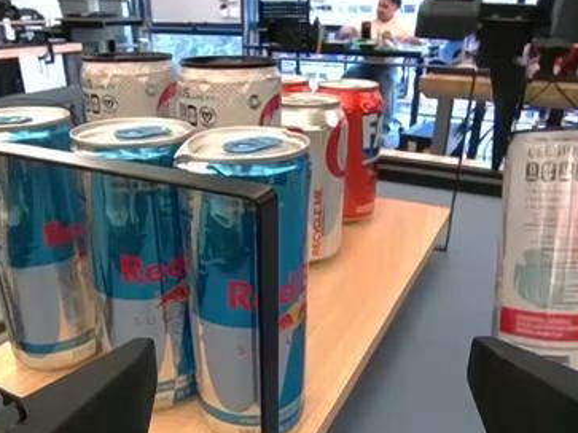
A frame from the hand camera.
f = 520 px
**Ranked by vertical place in the image, with rank 1 nearest the top edge, which of the white can near (558, 159) or the red can near (357, 91) has the higher-numbered rank?**
the white can

**In a depth map where nearer surfaces are rendered brighter, which of the white can near (558, 159) or the red can near (357, 91) would appear darker?**
the red can

**Which half of the photo should I crop off to remove the white can near (558, 159), right or left?**
right

**If the Diet Coke can near (314, 115) had been mistakenly moved to exactly where the white can near (558, 159) is, which way would it need to go back in the image, left or right?**
left

**Dragging both straight at the camera, does the white can near (558, 159) reach it before the red can near (357, 91)?**
yes

**Which of the gripper's sides, right or left, faces the red can near (357, 91) from the wrist camera's view?**
right

